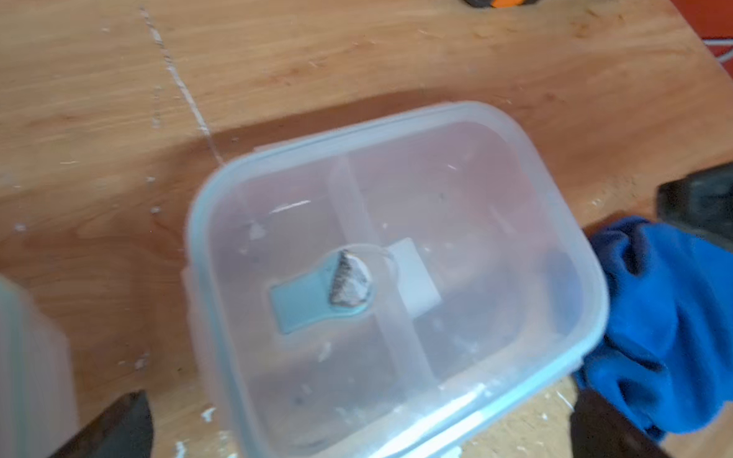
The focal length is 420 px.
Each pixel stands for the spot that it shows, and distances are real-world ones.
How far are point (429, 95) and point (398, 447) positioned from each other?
0.233m

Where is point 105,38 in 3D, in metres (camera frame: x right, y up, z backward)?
(-0.172, 0.118, -0.257)

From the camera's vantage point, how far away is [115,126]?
0.243 metres

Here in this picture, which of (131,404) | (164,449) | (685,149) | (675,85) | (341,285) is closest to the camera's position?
(131,404)

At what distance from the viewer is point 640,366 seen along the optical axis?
25.7cm

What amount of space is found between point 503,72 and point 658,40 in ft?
0.736

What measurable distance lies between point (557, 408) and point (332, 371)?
14.2 cm

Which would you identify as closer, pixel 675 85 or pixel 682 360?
pixel 682 360

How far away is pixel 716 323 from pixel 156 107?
380 mm

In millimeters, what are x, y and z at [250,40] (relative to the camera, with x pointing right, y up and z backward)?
(-85, 130, -290)

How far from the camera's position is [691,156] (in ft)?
1.284

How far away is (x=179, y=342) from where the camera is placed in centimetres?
22.1

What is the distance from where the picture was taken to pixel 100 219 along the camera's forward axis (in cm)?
22.6

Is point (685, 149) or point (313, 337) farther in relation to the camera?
point (685, 149)

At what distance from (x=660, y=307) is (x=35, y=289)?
36.0 cm

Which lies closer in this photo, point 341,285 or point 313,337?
point 341,285

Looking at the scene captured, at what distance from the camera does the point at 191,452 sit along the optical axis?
210 millimetres

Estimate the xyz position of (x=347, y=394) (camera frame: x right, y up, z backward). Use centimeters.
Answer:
(-1.1, -8.2, -23.9)

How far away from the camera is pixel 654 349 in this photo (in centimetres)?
27.8

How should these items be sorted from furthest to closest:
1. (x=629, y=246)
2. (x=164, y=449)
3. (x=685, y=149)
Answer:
(x=685, y=149) → (x=629, y=246) → (x=164, y=449)

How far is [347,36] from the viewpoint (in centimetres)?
31.8

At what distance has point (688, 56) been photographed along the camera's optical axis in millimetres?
447

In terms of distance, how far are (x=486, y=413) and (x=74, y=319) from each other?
0.203 metres
